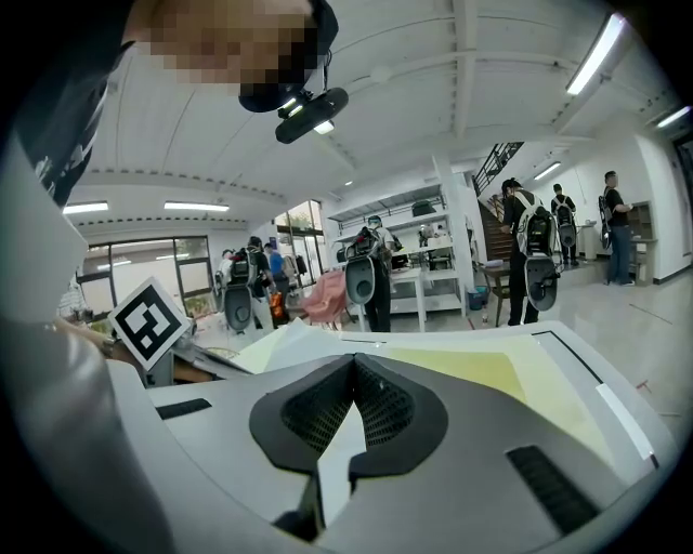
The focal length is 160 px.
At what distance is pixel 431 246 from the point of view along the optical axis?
6.681 feet

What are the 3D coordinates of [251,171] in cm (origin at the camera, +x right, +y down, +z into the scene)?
(-175.9, -176.0, 220.9)

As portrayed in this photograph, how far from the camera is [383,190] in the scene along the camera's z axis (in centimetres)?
635.5

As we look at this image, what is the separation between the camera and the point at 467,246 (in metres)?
2.103

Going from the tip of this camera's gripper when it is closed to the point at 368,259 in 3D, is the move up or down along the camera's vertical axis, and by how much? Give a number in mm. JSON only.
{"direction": "up", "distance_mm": 201}

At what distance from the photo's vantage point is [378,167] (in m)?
2.608

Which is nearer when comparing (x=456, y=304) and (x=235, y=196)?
(x=456, y=304)

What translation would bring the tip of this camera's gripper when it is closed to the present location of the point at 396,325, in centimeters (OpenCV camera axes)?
(59.0, 65.6, 212.3)

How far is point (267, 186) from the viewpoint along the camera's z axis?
112.15 inches

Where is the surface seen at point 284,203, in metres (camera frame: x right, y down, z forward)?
(-1.699, -1.699, 3.511)

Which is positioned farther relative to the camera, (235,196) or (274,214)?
(274,214)

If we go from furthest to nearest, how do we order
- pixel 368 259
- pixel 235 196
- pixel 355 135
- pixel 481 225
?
pixel 481 225
pixel 235 196
pixel 355 135
pixel 368 259

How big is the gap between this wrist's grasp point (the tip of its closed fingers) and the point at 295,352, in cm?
14.8

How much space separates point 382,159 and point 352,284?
2420 mm

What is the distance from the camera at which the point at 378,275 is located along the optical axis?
60.39 inches

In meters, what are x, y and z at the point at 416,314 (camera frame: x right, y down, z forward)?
(0.930, 0.601, 2.391)

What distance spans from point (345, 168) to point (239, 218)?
3.266 m

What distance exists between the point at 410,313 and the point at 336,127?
296.0 centimetres

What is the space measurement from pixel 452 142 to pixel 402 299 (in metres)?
2.847

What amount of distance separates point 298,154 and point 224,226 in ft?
10.532

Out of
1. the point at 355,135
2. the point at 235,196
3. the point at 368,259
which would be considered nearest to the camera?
the point at 368,259

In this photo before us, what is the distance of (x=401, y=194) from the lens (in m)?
2.106

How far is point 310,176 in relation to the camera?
2937mm

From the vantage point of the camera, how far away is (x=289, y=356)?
0.696 ft

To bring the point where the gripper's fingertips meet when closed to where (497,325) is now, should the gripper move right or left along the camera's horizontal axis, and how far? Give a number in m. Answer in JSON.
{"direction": "right", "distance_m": 1.600}

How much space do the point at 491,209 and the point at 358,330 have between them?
6728 mm

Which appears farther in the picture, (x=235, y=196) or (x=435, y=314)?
(x=235, y=196)
